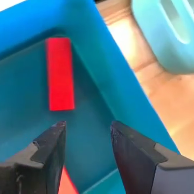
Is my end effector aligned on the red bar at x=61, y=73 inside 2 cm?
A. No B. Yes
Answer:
A
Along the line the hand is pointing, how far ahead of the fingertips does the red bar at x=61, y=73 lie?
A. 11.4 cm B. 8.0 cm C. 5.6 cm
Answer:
B
